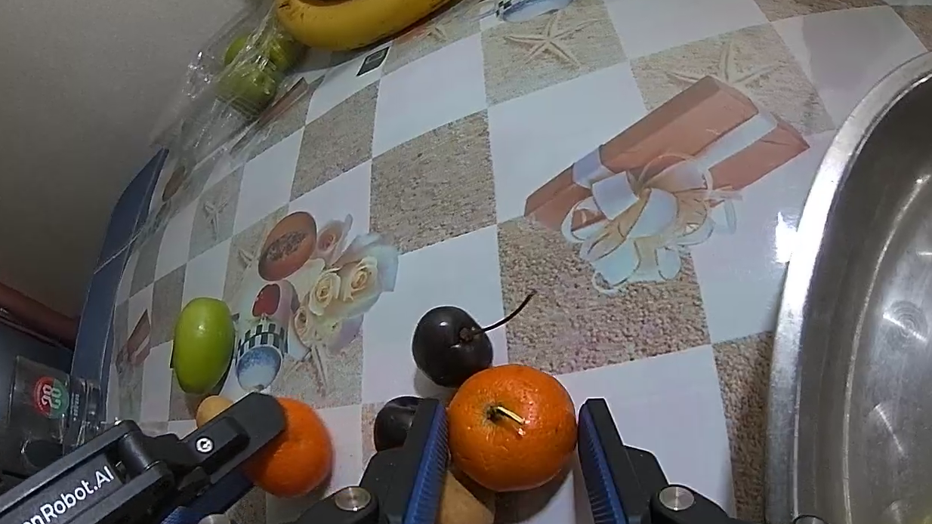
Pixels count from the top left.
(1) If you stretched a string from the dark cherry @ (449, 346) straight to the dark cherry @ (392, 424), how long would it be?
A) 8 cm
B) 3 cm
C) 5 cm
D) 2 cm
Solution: B)
